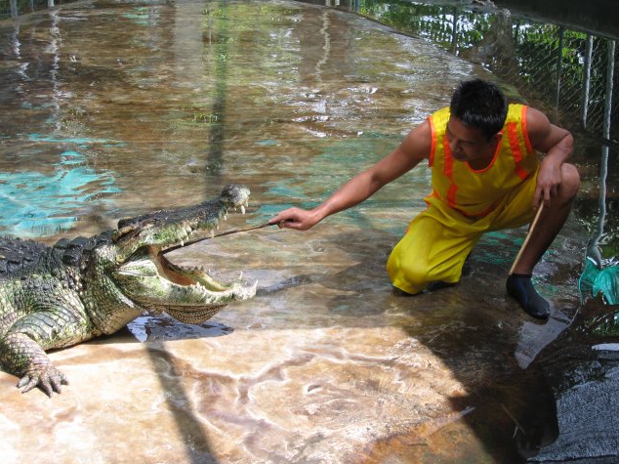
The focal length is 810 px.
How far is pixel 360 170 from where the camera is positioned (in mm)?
5610

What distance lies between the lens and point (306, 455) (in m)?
2.61

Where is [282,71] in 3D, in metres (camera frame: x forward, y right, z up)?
(8.75, -0.29, 1.73)

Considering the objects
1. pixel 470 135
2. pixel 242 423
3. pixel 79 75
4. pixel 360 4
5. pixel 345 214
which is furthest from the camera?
pixel 360 4

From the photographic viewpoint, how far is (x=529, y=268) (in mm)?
3771

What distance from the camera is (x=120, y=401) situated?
2.89m

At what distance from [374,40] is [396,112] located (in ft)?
12.5

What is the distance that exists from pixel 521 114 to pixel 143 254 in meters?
1.80

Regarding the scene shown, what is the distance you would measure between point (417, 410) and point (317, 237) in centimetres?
173

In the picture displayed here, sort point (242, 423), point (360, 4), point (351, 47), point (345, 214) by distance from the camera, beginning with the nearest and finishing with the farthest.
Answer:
1. point (242, 423)
2. point (345, 214)
3. point (351, 47)
4. point (360, 4)

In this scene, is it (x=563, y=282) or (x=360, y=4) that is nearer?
(x=563, y=282)

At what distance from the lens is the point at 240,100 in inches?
295

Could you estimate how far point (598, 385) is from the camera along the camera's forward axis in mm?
3135

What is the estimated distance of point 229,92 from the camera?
7.78 m

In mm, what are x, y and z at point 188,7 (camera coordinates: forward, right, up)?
(13347, -1985, 3697)

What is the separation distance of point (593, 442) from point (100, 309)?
1992 mm

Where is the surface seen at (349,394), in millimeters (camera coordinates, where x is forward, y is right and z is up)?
(2985, 146, -596)

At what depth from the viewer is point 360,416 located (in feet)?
9.33

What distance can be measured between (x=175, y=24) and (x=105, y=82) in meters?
3.85

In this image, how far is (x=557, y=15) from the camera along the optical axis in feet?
39.5

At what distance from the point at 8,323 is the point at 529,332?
7.32 ft

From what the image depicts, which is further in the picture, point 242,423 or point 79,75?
point 79,75

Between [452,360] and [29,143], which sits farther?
[29,143]
